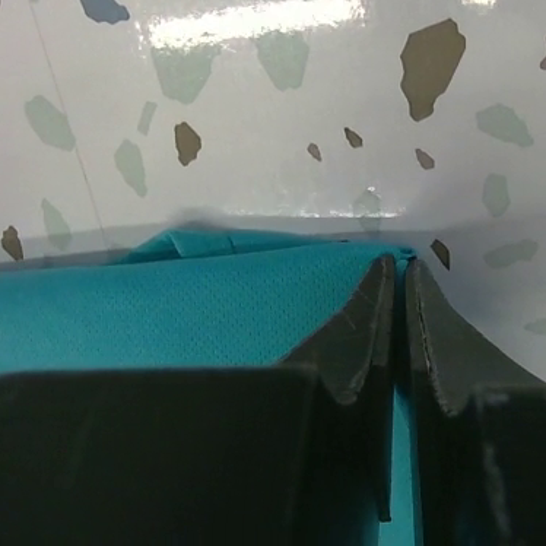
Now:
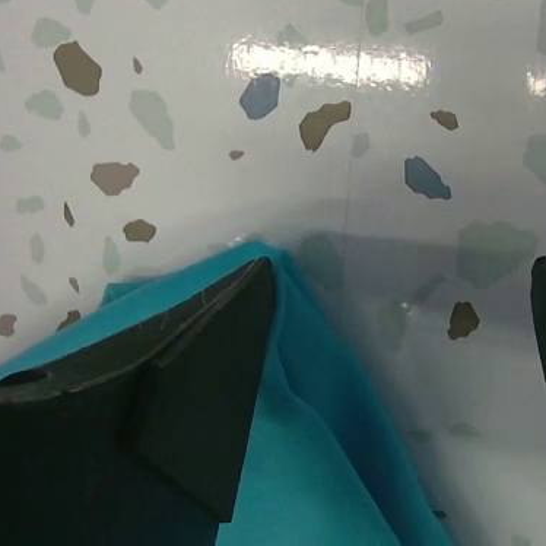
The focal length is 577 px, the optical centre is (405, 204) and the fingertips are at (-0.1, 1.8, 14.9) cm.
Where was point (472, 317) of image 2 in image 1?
[193, 137]
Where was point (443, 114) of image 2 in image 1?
out of view
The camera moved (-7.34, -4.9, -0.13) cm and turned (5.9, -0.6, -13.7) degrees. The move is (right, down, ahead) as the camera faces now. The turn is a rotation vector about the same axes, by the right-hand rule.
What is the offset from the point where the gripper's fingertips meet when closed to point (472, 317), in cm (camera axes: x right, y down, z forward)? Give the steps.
Match in image 1: (193, 137)
Lens distortion: small
Corrected for the turn = (193, 137) rotated by (-5.9, 0.6, 13.7) degrees = (217, 150)
Disparity in x = 217 - 472 = -255 px
Pixels from centre = 217 - 405 = -188 px
Depth = (focal length * move right - pixels from centre * move ahead) / disparity = (577 * (-7.34) - (-188) * (-0.13)) / (-255) = (-4235.18 - 24.44) / (-255) = -4259.62 / (-255) = 16.7 cm
Right of the camera = (x - centre x) * depth / focal length = (472 - 405) * 16.7 / 577 = 1.9 cm
Down from the camera = (y - centre y) * depth / focal length = (317 - 204) * 16.7 / 577 = 3.3 cm
Offset = (right, down, depth) - fingertips = (1.9, 3.3, 16.7) - (-0.1, 1.8, 14.9) = (2.0, 1.5, 1.8) cm
Would closing now pinch that exact spot? no
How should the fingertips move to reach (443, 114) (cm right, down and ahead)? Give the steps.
Match in image 1: out of view, so can't triangulate
Estimated depth ≈ 15.8 cm
Right of the camera = (x - centre x) * depth / focal length = (443 - 405) * 15.8 / 577 = 1.0 cm
Down from the camera = (y - centre y) * depth / focal length = (114 - 204) * 15.8 / 577 = -2.5 cm
Offset = (right, down, depth) - fingertips = (1.0, -2.5, 15.8) - (-0.1, 1.8, 14.9) = (1.1, -4.3, 0.9) cm
Would closing now pinch that exact spot? no
